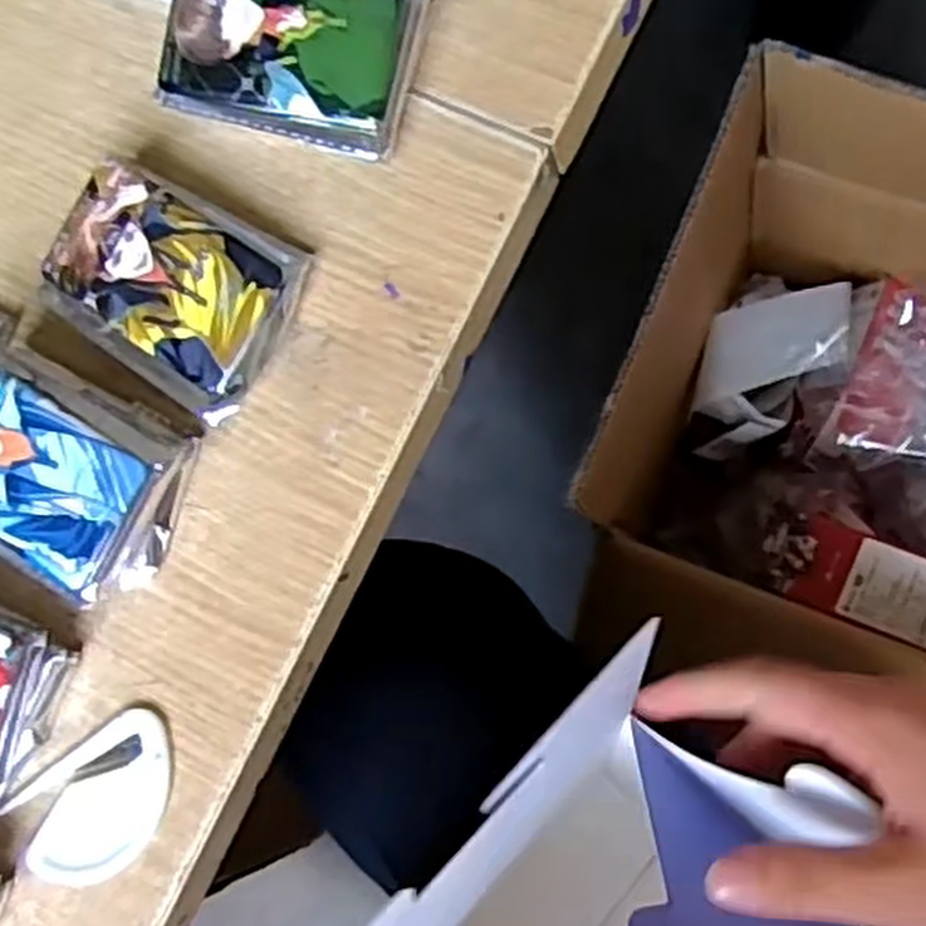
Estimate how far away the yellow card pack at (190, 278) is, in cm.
37.1
